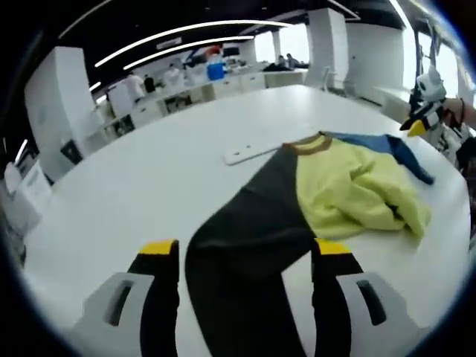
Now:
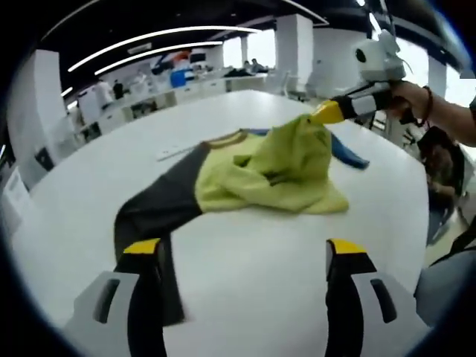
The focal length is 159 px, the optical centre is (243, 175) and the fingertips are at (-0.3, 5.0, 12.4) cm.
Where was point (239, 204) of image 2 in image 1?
[357, 230]
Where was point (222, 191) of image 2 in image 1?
[340, 215]
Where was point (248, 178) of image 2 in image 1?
[369, 200]
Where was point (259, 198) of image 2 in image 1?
[378, 223]
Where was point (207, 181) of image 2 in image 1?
[316, 200]
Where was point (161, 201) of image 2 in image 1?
[259, 229]
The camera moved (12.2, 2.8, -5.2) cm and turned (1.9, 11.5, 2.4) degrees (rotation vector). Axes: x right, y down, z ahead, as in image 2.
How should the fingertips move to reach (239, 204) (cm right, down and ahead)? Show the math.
Same point in image 1: (357, 230)
Lens distortion: too large to triangulate
Estimated depth ≈ 23.4 cm
Right of the camera = (x − centre x) × depth ÷ focal length = (239 − 243) × 23.4 ÷ 159 = -0.6 cm
Down from the camera = (y − centre y) × depth ÷ focal length = (204 − 175) × 23.4 ÷ 159 = 4.3 cm
From the fingertips = (right, down, depth) − fingertips = (-0.6, 4.3, 23.4) − (-0.3, 5.0, 12.4) = (-0.3, -0.7, 11.0) cm
Between the fingers? no
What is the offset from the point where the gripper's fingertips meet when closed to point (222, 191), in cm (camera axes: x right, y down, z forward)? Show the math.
Same point in image 1: (340, 215)
Lens distortion: too large to triangulate
Estimated depth ≈ 24.0 cm
Right of the camera = (x − centre x) × depth ÷ focal length = (222 − 243) × 24.0 ÷ 159 = -3.2 cm
Down from the camera = (y − centre y) × depth ÷ focal length = (191 − 175) × 24.0 ÷ 159 = 2.4 cm
From the fingertips = (right, down, depth) − fingertips = (-3.2, 2.4, 24.0) − (-0.3, 5.0, 12.4) = (-2.9, -2.6, 11.6) cm
Between the fingers? no
